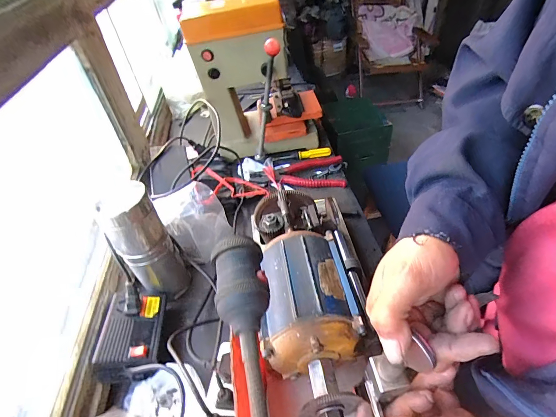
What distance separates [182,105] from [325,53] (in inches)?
56.30

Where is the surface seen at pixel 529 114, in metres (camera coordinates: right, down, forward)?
(0.193, -0.072, 0.234)

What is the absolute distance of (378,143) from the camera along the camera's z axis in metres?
1.587

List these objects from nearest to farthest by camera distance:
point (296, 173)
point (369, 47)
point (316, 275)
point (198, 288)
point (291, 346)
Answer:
point (291, 346)
point (316, 275)
point (198, 288)
point (296, 173)
point (369, 47)

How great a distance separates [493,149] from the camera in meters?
0.255

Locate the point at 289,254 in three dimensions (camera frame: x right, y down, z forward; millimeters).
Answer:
(13, 47, 335)

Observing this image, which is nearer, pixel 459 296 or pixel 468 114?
pixel 459 296

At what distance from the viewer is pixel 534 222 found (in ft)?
0.776

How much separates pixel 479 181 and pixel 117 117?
579mm

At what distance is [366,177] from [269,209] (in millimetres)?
1020

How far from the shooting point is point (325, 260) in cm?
33.7

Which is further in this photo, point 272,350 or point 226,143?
point 226,143

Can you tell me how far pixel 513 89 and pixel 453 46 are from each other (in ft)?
7.027

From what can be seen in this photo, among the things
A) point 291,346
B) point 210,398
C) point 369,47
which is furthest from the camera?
point 369,47

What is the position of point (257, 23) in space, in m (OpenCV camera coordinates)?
(-0.032, -0.307, 0.554)

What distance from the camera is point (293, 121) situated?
2.331 ft

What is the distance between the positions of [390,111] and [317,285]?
83.50 inches

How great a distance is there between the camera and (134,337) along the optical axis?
424 millimetres

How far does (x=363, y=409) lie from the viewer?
0.852 feet

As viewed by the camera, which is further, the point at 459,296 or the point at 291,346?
the point at 291,346

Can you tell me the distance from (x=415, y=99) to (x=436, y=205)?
2156 mm

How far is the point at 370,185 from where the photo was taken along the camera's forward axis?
1437 millimetres

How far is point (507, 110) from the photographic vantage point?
0.244 meters
